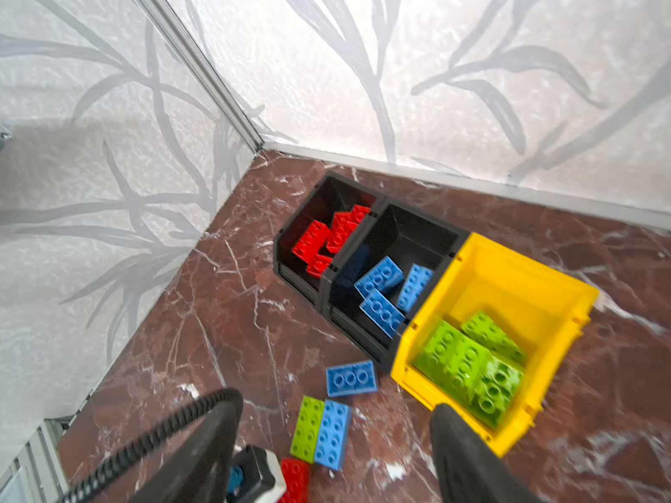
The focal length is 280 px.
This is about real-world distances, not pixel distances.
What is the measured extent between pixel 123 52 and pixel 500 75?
0.61 metres

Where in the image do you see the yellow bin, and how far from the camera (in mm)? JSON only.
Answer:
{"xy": [517, 278], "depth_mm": 318}

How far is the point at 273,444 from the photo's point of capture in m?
0.38

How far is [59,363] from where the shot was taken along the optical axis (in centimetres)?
55.6

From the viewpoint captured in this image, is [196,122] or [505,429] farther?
[196,122]

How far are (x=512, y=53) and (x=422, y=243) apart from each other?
0.23m

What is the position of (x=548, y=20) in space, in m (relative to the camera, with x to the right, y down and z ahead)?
(0.201, -0.203, 0.273)

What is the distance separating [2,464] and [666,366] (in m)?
1.04

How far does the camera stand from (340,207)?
20.37 inches

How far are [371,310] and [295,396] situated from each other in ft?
0.53

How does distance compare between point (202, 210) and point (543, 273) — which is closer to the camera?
point (543, 273)

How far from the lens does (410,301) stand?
377 mm

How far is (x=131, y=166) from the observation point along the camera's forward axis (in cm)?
55.7

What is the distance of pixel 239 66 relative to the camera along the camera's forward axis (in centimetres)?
54.9

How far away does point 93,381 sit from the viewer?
613 mm

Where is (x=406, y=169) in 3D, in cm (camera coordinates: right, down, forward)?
(13.0, -14.1, 53.1)

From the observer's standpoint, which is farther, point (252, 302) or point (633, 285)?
point (252, 302)

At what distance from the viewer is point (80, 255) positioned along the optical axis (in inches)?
20.99
